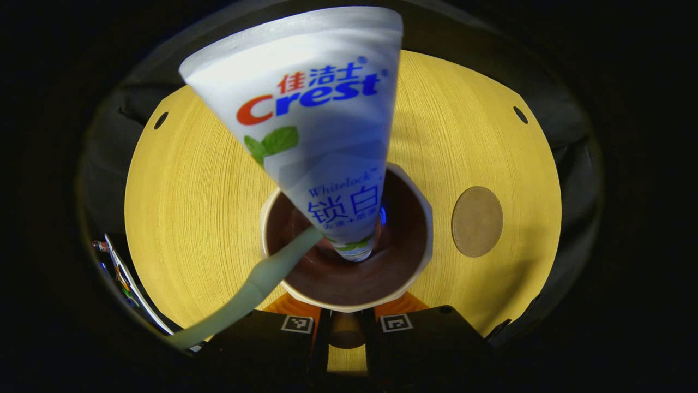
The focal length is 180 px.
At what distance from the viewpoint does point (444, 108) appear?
0.252 meters

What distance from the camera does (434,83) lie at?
25.3 cm

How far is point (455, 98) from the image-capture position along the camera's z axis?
0.253 meters

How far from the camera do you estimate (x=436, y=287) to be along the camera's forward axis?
23.1 centimetres

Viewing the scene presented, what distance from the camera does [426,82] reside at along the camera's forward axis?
0.830 feet

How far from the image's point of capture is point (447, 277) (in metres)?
0.233

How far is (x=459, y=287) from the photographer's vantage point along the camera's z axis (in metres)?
0.232
